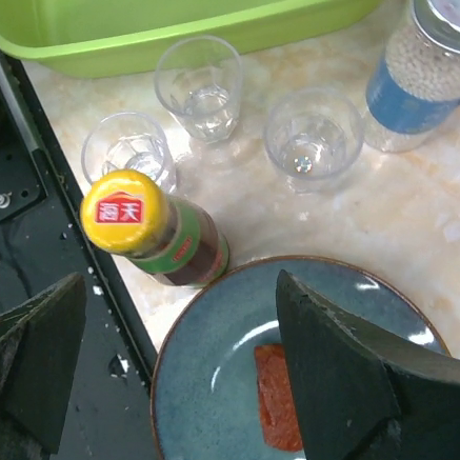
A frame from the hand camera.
the yellow-capped sauce bottle at <167, 236> is the destination; in depth from the camera, the blue plate at <207, 431> goes closer
As viewed by the camera, the gripper fingers sit, relative to the blue plate at <207, 431>, on the left.
